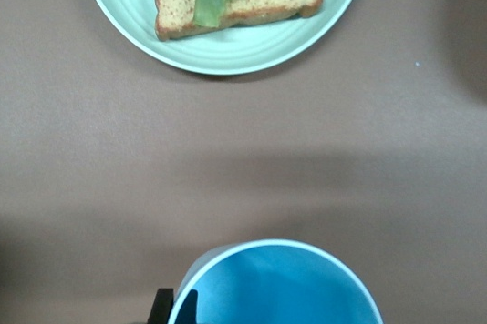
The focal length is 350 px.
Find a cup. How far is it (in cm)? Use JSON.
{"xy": [281, 291], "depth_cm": 20.4}
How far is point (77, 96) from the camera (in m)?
0.273
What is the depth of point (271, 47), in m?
0.255
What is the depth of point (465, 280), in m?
0.285
